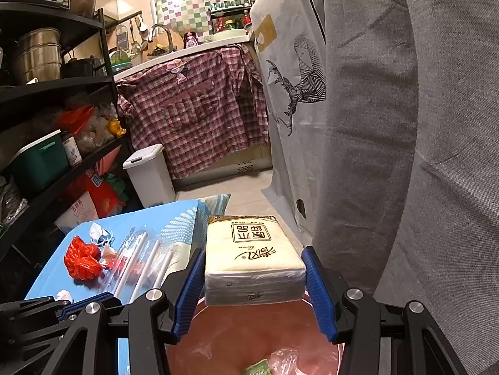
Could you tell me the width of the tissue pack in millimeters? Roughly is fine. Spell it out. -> fifty millimetres
